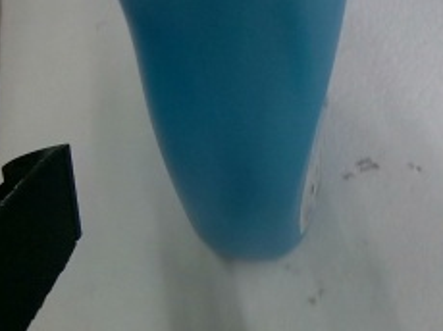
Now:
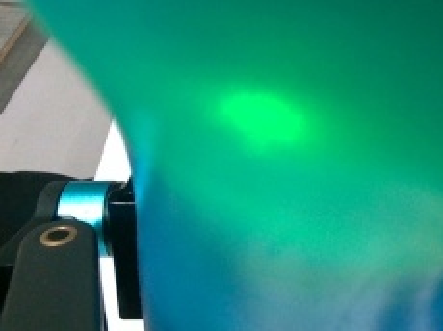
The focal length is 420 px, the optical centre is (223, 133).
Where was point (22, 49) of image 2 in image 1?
out of view
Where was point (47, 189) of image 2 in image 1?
on the gripper
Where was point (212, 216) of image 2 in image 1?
out of view
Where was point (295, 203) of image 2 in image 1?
out of view
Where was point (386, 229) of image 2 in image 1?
out of view
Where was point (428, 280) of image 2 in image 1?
out of view
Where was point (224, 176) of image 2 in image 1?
out of view
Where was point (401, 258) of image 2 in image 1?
out of view
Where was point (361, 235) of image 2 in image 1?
out of view
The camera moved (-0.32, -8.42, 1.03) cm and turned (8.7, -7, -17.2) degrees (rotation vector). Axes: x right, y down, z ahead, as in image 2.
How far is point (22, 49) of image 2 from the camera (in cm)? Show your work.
Match in image 1: out of view, so can't triangulate
Depth by eye ≈ 143.9 cm
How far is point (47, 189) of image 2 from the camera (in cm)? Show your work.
Match in image 1: it moves with the camera, so can't triangulate
Depth by eye ≈ 9.2 cm
